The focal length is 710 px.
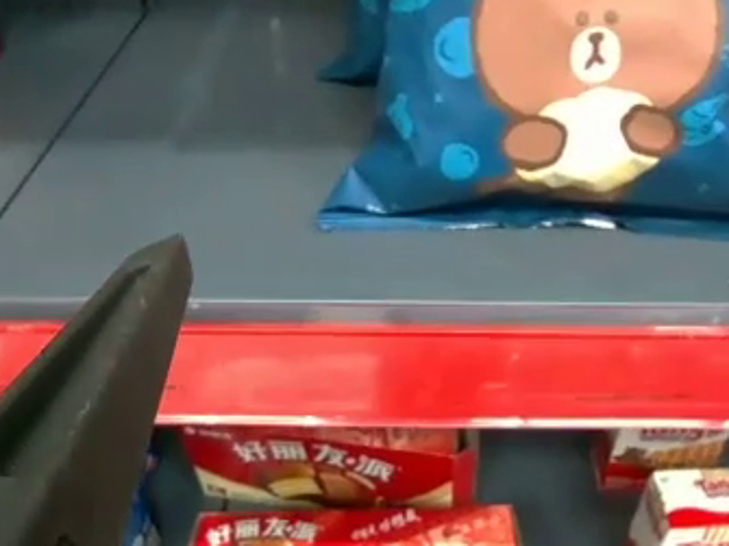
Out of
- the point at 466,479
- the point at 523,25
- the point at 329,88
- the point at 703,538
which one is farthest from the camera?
the point at 466,479

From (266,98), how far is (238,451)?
1.120 feet

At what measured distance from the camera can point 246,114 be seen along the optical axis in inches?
15.33

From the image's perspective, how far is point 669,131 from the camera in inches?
10.15

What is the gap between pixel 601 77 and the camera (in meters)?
0.253

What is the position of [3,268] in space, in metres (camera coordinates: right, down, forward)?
(-0.148, -0.002, 0.304)

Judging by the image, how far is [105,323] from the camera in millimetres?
103

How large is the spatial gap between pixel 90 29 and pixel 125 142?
0.499 ft

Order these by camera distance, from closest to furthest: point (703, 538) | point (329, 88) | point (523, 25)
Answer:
point (523, 25) → point (329, 88) → point (703, 538)

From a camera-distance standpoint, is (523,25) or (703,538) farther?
(703,538)

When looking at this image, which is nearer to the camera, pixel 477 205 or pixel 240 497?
pixel 477 205

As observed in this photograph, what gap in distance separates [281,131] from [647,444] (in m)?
0.431

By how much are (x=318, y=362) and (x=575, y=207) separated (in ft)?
0.420

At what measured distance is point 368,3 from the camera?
1.209ft

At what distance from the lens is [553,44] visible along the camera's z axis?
252 mm

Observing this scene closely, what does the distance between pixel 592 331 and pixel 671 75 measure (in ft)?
0.321

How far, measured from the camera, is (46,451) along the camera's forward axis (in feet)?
0.269

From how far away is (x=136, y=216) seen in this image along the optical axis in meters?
0.326

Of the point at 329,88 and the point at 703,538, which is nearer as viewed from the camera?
the point at 329,88

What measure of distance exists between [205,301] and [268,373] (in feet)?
0.122

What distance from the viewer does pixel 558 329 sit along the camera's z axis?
265 millimetres

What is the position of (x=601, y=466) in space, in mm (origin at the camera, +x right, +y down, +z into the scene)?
(222, 181, 647)

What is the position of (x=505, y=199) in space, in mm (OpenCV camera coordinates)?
(58, -30, 290)
